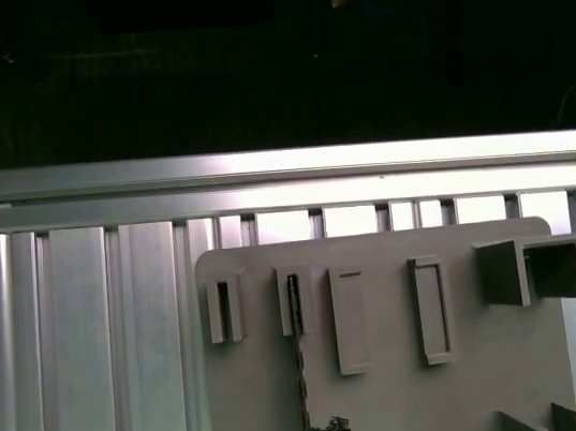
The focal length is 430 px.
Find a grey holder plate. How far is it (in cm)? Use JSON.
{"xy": [414, 354], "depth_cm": 23.9}
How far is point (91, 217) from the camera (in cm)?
24.2
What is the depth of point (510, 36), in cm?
108.4
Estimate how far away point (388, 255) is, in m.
0.242
